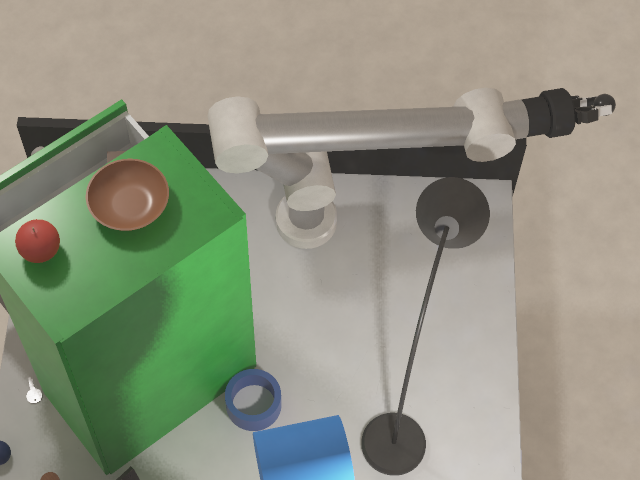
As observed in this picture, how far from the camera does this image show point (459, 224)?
86.29 inches

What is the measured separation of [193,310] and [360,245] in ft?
1.89

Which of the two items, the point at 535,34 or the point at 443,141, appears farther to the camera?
the point at 535,34

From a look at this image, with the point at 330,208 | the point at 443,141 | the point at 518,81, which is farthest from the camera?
the point at 518,81

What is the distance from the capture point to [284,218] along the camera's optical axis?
8.434ft

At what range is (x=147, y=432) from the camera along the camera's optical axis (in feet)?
7.65

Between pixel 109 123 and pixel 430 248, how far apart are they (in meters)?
0.76

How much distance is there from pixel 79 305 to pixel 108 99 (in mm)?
1691

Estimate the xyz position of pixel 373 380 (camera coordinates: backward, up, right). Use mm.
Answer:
(-2454, -254, 97)

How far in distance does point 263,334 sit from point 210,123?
0.43 m

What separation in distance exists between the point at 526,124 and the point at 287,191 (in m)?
0.44

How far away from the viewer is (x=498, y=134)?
2.33 metres

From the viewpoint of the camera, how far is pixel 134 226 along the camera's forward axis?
1.94 m

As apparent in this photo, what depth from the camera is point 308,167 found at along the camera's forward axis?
2.40m

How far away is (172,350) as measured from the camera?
7.038ft

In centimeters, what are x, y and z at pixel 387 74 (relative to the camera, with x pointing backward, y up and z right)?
(-356.0, 43.4, 17.7)

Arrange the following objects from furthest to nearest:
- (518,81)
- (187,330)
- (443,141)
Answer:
(518,81), (443,141), (187,330)

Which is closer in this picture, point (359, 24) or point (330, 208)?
point (330, 208)

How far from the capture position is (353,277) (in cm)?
255.3

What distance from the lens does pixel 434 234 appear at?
2218 millimetres

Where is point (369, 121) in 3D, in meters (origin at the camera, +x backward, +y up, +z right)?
(-2.308, 0.201, 0.084)

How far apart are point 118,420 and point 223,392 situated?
27.8cm

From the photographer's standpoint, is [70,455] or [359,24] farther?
[359,24]
